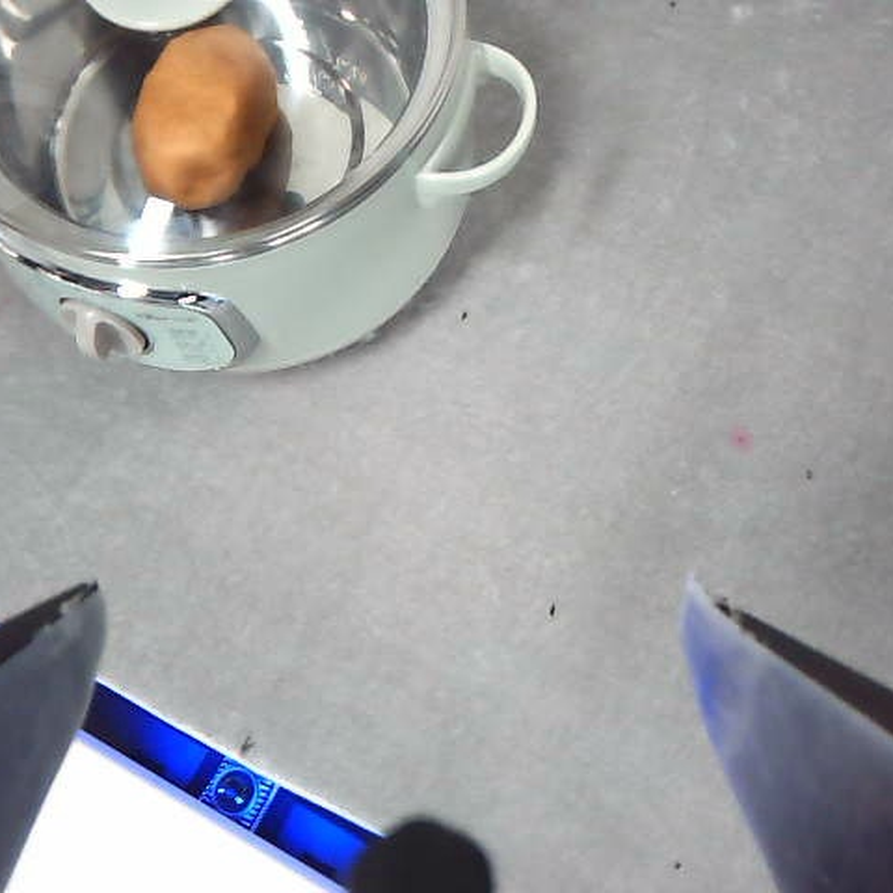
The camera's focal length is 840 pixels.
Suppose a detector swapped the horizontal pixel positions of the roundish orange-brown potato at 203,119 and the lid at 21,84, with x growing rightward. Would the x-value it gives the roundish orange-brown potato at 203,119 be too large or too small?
too small
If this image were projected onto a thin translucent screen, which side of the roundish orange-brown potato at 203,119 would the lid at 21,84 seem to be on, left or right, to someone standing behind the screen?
right
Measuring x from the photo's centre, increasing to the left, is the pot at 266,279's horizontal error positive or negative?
positive
